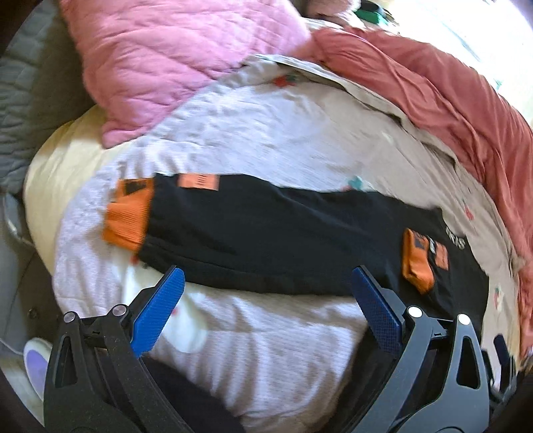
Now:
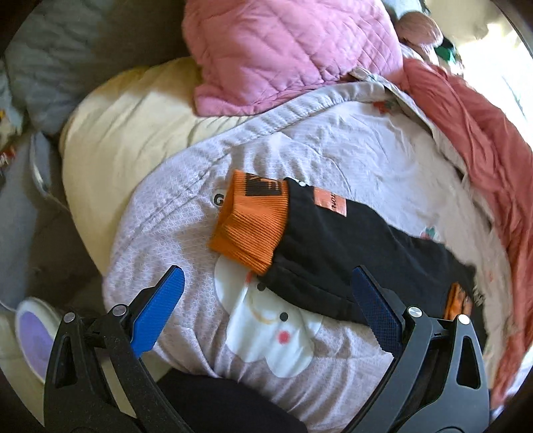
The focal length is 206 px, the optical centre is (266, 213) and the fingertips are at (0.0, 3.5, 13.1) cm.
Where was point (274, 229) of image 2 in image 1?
[139, 214]
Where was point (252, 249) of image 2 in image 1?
[125, 233]
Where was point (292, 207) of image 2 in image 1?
[154, 194]
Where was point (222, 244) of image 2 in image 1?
[109, 235]
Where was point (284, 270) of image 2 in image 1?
[150, 245]
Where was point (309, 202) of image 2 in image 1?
[169, 186]
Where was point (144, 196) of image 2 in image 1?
[68, 216]
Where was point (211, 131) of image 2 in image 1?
[112, 157]
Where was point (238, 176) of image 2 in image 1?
[120, 183]
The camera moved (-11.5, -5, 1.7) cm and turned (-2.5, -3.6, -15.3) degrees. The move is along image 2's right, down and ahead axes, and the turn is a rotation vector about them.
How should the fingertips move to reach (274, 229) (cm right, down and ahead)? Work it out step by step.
Match in image 1: (139, 214)
Lens distortion: too large to triangulate
Estimated depth: about 16.3 cm
Right of the camera = (x - centre x) * depth / focal length = (274 - 266) * 16.3 / 206 = 0.6 cm
Down from the camera = (y - centre y) * depth / focal length = (229 - 213) * 16.3 / 206 = 1.3 cm
From the fingertips = (right, down, depth) - fingertips = (0.6, 1.3, 16.3) - (0.0, 3.5, 13.1) = (0.6, -2.2, 3.2) cm
Between the fingers? no
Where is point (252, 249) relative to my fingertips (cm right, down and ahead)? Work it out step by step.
Match in image 1: (125, 233)
Lens distortion: too large to triangulate
Estimated depth: about 15.5 cm
Right of the camera = (x - centre x) * depth / focal length = (252 - 266) * 15.5 / 206 = -1.1 cm
Down from the camera = (y - centre y) * depth / focal length = (249 - 213) * 15.5 / 206 = 2.7 cm
From the fingertips = (right, down, depth) - fingertips = (-1.1, 2.7, 15.5) - (0.0, 3.5, 13.1) = (-1.1, -0.8, 2.4) cm
Between the fingers? no
